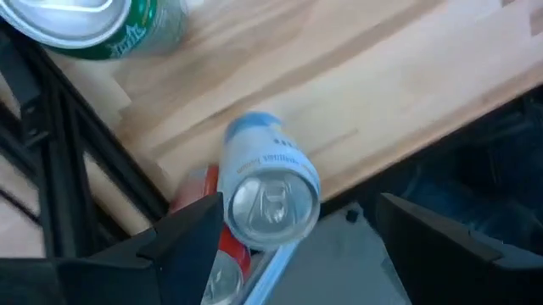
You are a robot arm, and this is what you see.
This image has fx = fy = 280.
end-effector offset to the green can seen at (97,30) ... 0.085 m left, 0.066 m up and 0.029 m forward
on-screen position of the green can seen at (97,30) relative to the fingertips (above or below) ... above
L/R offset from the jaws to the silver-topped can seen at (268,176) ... 0.013 m left
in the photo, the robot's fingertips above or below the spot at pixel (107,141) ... below
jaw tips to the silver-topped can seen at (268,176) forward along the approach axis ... 0.037 m
